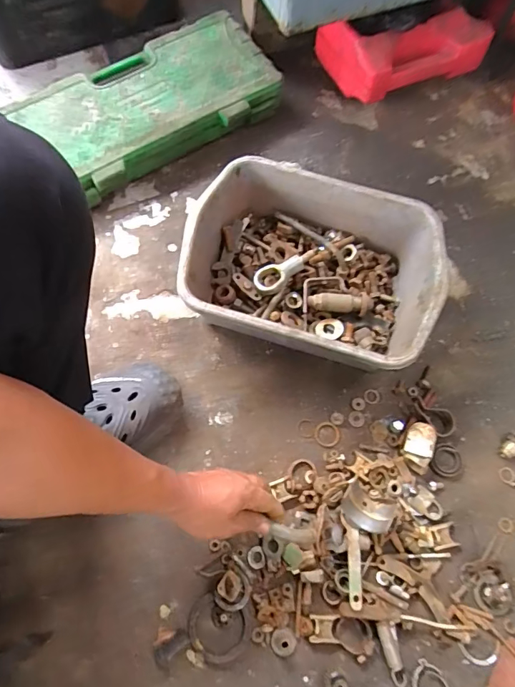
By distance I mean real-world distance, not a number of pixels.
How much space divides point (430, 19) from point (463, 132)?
7.22 inches

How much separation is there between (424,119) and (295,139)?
234mm

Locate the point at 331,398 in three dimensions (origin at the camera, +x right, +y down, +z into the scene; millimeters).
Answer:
(106, 78, 622)

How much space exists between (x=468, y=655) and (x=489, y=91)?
2.867ft

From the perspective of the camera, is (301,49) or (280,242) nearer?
(280,242)

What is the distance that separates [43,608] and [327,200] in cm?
64.3

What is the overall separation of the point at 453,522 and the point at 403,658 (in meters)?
0.171

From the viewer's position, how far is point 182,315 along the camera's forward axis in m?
0.665

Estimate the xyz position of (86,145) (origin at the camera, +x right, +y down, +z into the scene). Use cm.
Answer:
(-26.7, -30.9, 67.8)

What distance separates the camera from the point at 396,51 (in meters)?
0.715

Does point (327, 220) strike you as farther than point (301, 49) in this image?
No

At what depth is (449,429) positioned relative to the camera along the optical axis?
0.605 meters

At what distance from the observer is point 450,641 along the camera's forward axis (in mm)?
516

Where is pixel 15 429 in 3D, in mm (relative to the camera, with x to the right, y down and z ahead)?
(-144, 51, 258)

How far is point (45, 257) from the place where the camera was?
248 millimetres

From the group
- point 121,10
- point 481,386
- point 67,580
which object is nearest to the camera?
point 67,580

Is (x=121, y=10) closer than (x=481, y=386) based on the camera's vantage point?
No

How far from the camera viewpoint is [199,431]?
60.2cm

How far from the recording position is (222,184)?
0.606 metres

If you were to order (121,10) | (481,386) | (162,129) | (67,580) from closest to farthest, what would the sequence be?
(67,580) < (481,386) < (162,129) < (121,10)

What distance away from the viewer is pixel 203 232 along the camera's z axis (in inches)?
23.45

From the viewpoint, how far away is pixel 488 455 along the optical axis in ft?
1.947

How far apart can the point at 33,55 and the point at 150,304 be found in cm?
55.2
